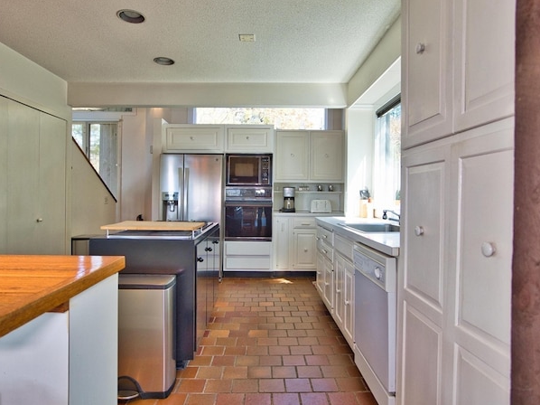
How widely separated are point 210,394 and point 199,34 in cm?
270

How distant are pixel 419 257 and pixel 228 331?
1973 mm

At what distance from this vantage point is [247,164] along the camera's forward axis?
4.47 meters

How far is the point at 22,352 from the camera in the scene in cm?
84

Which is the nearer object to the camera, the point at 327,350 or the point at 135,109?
the point at 327,350

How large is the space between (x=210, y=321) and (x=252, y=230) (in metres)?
1.73

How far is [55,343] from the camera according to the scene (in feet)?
2.68

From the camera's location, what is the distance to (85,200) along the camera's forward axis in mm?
4141

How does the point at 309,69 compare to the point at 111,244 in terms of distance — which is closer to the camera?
the point at 111,244

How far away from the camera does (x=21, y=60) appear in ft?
10.2

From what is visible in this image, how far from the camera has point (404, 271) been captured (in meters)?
1.40

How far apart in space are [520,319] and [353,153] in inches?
142

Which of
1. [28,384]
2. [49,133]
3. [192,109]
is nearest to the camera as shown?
[28,384]

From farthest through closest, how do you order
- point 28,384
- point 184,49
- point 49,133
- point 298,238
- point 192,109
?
point 192,109 → point 298,238 → point 49,133 → point 184,49 → point 28,384

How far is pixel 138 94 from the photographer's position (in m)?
3.87

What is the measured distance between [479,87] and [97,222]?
466 centimetres

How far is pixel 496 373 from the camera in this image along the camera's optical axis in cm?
85

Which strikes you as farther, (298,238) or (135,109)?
(135,109)

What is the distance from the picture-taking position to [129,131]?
5.65 m

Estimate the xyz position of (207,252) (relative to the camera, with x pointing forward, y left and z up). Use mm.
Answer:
(2545, 513, -409)

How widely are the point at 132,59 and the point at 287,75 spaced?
166cm

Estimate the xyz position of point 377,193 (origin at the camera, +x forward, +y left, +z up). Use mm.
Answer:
(3915, -1348, 110)

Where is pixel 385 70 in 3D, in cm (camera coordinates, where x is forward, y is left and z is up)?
(268, -100, 114)
